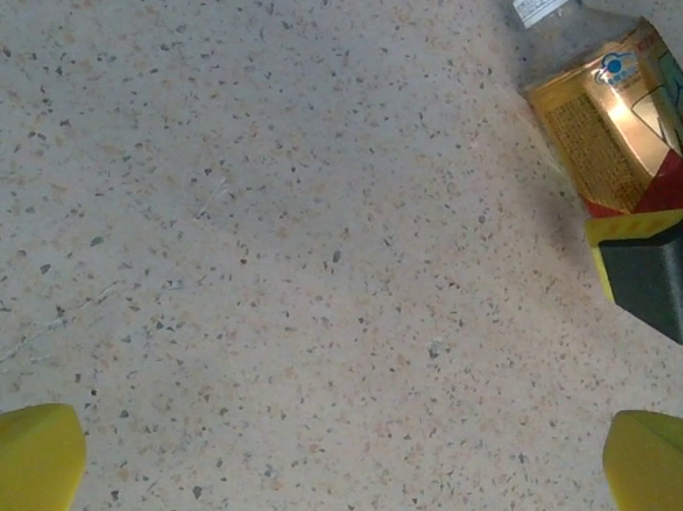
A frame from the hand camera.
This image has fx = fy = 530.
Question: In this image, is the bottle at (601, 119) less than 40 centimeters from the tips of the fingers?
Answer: yes

